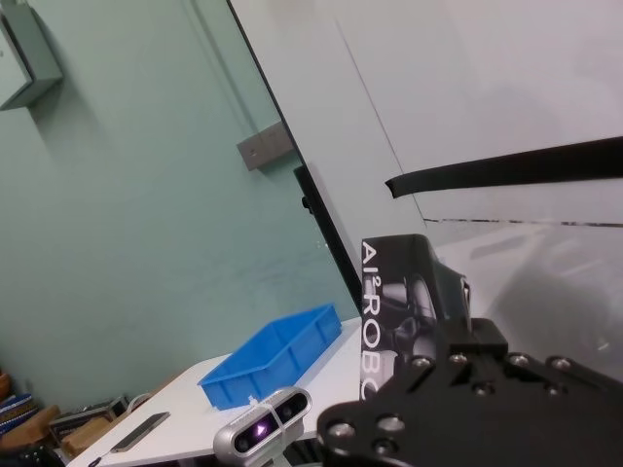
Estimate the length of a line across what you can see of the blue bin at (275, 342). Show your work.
Real size ≈ 39.0 cm
Edge pixels: (216, 407), (334, 309)
Size in pixels = √((334 − 216)² + (407 − 309)²) = 153 px
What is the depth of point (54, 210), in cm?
207.6
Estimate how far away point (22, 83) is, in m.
1.77
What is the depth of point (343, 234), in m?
0.80
